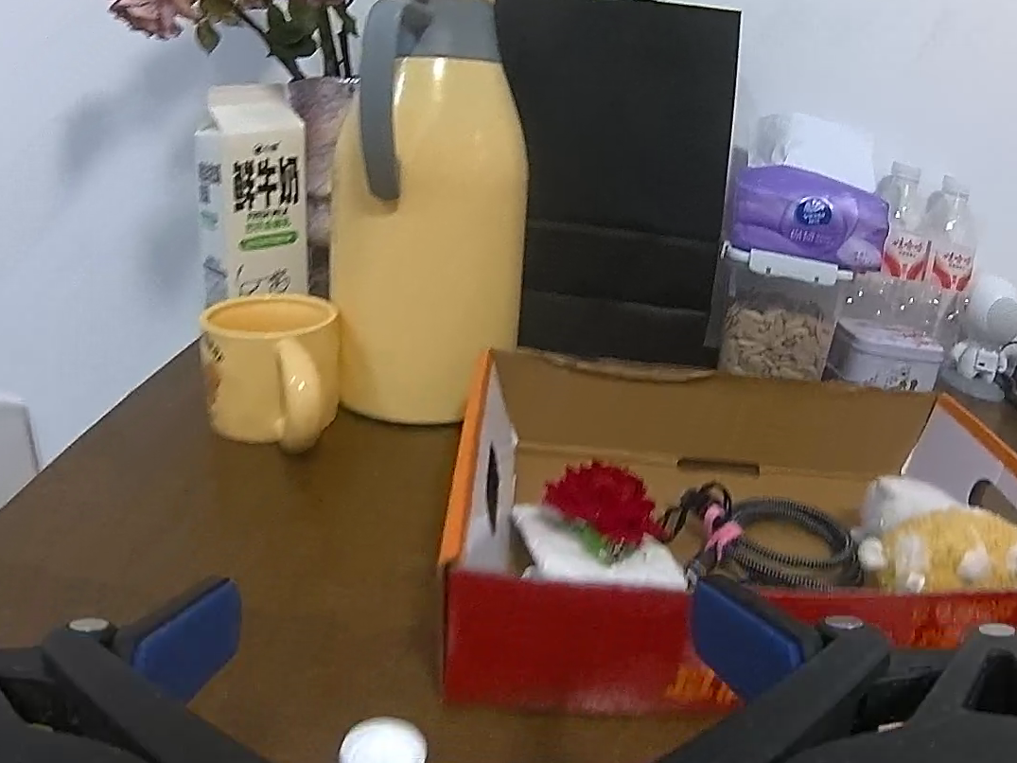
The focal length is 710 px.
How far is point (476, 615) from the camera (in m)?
0.24
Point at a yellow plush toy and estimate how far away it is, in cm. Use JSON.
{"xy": [921, 541], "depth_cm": 27.1}
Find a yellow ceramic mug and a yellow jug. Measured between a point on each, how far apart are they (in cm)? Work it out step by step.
Yellow ceramic mug: pixel (270, 353), depth ≈ 43.0 cm
Yellow jug: pixel (427, 183), depth ≈ 43.0 cm
Difference across the image ≈ 14.5 cm
Depth difference = 43.0 - 43.0 = 0.0 cm
Distance = sqrt(difference across the image^2 + depth difference^2) = sqrt(14.5^2 + 0.0^2) = 14.5 cm
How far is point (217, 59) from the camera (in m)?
0.65
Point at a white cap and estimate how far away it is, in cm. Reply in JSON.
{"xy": [379, 746], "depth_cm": 23.2}
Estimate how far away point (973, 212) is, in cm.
62.1
